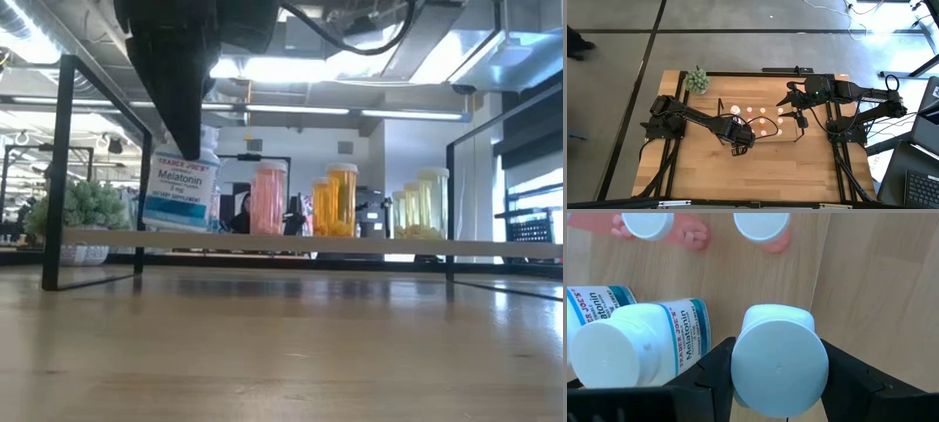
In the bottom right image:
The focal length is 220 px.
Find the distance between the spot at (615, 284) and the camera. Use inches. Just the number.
7.5
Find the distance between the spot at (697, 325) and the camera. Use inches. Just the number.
6.0
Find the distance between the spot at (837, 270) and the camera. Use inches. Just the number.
7.7
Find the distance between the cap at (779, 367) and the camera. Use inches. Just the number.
3.1
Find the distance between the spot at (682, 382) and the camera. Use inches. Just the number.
2.5
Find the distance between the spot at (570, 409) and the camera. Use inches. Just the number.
1.4
